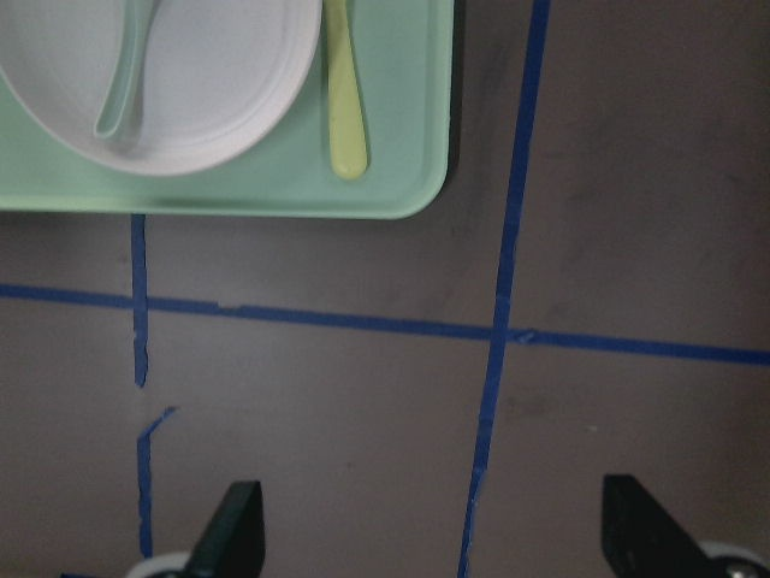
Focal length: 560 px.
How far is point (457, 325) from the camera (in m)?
0.37
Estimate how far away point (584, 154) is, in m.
0.34
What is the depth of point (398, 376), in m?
0.38
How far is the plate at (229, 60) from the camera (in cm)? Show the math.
Actual size: about 17.7 cm
Opposite edges: (11, 87), (301, 87)
Apparent size = 301 - 11 = 290 px
Depth = focal length * actual size / apparent size = 560 * 17.7 / 290 = 34.2 cm
